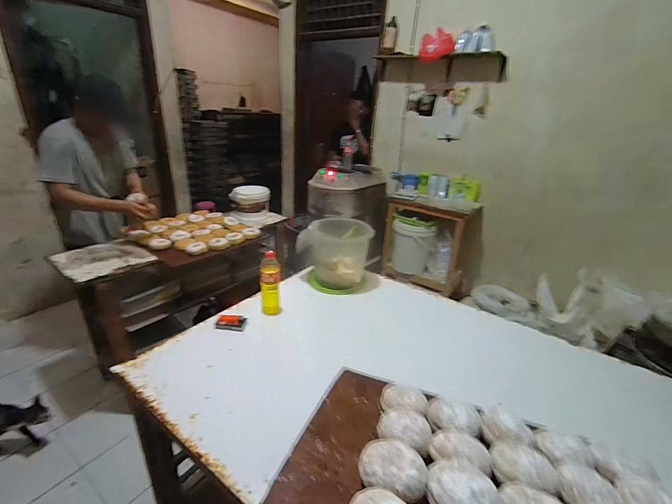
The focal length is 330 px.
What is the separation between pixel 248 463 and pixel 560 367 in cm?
103.8

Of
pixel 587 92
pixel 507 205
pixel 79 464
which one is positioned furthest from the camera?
pixel 507 205

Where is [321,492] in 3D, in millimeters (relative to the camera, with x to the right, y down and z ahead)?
(-19, 326, 446)

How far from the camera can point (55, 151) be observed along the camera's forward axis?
140.1 cm

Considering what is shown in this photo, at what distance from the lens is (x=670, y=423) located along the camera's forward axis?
103.7 cm

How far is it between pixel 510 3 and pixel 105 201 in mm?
2261

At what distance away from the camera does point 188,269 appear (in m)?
1.658

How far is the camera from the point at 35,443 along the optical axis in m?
1.418

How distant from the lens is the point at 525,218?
2.148 metres

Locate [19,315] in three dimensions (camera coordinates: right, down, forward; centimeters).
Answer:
(-200.1, 39.8, 207.6)

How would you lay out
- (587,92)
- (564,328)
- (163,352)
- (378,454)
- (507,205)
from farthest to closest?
1. (507,205)
2. (564,328)
3. (587,92)
4. (163,352)
5. (378,454)

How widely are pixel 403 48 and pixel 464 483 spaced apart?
8.343ft

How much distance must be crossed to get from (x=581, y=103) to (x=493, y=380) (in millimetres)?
1514

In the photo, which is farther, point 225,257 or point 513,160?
point 513,160

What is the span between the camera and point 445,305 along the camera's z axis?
4.322 feet

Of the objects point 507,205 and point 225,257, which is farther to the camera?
point 507,205

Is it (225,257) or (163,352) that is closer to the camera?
(163,352)

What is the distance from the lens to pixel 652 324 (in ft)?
3.805

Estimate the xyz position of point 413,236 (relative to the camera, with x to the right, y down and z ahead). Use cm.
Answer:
(54.1, -10.6, 230.4)

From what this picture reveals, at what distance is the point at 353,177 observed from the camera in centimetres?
228.8

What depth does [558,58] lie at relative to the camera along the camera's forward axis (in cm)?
169.4

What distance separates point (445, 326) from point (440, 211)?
104.6cm

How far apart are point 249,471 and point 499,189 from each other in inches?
85.64
